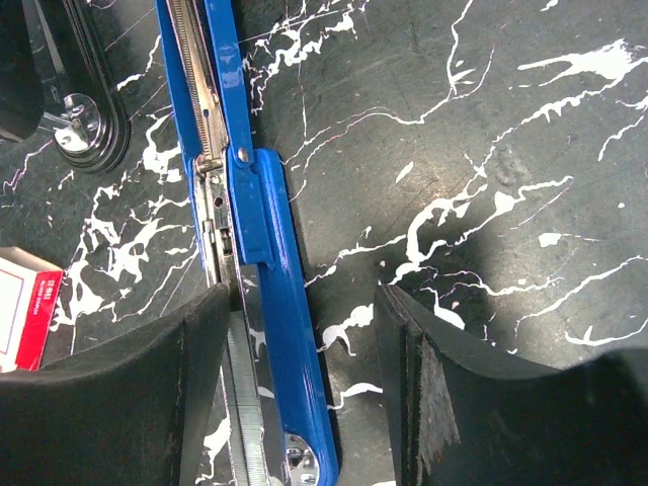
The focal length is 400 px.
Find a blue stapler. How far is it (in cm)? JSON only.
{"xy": [237, 184], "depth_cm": 15.0}
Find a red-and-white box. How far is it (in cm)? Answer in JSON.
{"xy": [30, 280], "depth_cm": 19.5}
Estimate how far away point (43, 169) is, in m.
0.211
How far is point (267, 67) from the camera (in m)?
0.175
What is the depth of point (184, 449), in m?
0.095
